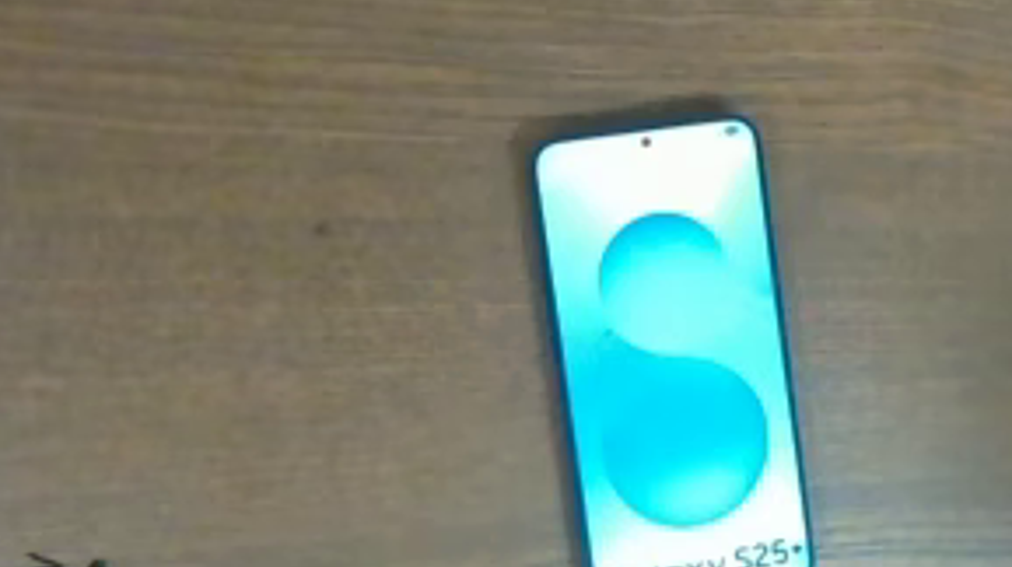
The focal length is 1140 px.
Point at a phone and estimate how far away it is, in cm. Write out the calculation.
Location: (646, 190)
Edges: (563, 384), (786, 354)
Size in the image = sqrt((786 - 563)^2 + (384 - 354)^2) = 225 px
Real size: about 7.3 cm
Depth = focal length * real size / size in the image = 1140 * 7.3 / 225 = 37.0 cm
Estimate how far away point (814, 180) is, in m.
0.386
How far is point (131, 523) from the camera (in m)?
0.338
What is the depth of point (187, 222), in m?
0.340
